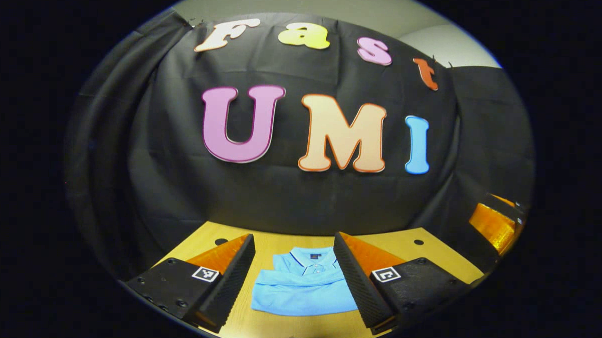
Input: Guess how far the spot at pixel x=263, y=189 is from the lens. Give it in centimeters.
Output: Maybe 54.5 cm.
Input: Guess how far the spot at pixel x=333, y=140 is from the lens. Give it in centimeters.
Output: Maybe 52.2 cm.
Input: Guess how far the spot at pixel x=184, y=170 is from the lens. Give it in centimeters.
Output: Maybe 51.0 cm.
